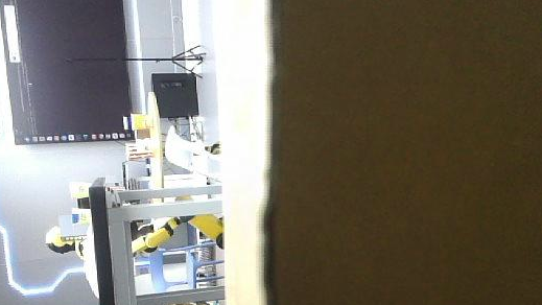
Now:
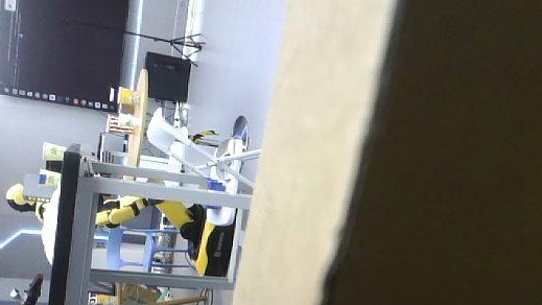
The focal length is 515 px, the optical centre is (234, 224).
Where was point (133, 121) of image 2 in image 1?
[150, 144]
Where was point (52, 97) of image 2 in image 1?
[71, 137]
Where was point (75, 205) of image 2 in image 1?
[109, 237]
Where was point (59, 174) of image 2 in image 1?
[89, 211]
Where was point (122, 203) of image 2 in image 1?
[156, 226]
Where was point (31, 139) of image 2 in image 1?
[58, 181]
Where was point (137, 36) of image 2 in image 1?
[138, 60]
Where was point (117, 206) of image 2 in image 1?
[151, 230]
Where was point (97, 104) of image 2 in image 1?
[114, 135]
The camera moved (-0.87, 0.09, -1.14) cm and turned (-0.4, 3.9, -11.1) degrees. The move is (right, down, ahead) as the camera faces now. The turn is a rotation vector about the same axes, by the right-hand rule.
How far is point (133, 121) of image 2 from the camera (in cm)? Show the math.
Match in image 1: (150, 144)
Lens distortion: small
With the camera's turn undone = (150, 144) rotated by (0.4, -3.9, 11.1) degrees = (131, 121)
Parallax in x = 131 − 133 = -2 px, too small to triangulate
Estimated depth ≈ 344.7 cm
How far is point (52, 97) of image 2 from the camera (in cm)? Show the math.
Match in image 1: (71, 137)
Lens distortion: small
With the camera's turn undone = (71, 137) rotated by (0.4, -3.9, 11.1) degrees = (52, 97)
Parallax in x = 52 − 52 = 0 px, too small to triangulate
Estimated depth ≈ 567.3 cm
